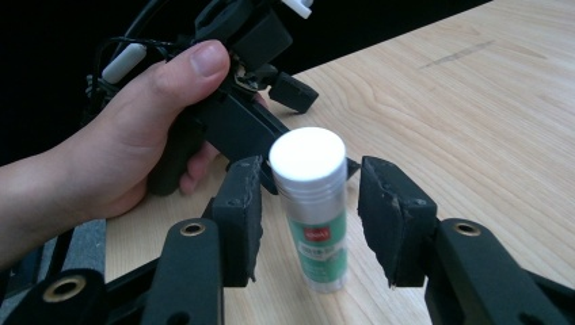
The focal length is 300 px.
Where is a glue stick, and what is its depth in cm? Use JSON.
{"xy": [318, 192], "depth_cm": 8.2}
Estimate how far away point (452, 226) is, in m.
0.067
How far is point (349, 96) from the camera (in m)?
0.278
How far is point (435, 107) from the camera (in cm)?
24.7
